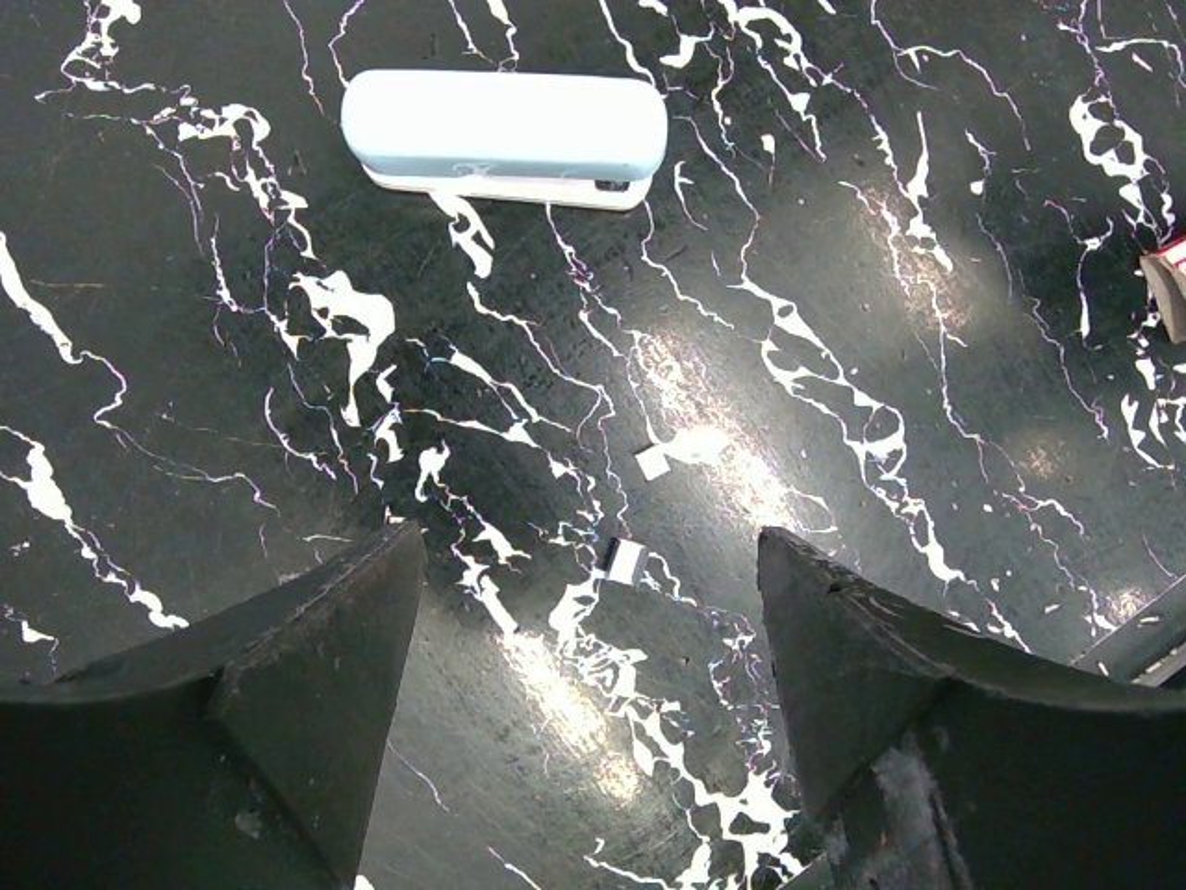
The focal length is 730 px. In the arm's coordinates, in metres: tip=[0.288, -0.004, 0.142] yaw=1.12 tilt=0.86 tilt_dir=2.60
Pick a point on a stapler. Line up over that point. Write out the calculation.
Stapler: at (575, 139)
Spot straight below the gripper: (551, 497)
Offset right in the image ≈ 0.003 m
Offset up in the image ≈ 0.116 m
Image right, in the arm's axes = (cos(yaw), sin(yaw)) = (cos(1.12), sin(1.12)) = (0.436, 0.900)
Image up, in the arm's axes = (-sin(yaw), cos(yaw)) = (-0.900, 0.436)
Move = offset right × image right + offset up × image up = 0.003 × (0.436, 0.900) + 0.116 × (-0.900, 0.436) = (-0.103, 0.053) m
Goal = tip + move = (0.288, -0.004) + (-0.103, 0.053) = (0.185, 0.049) m
Distance to move = √((-0.103)² + 0.053²) = 0.116 m
Lined up already (within 0.02 m)? 0.116 ≥ 0.02, so no
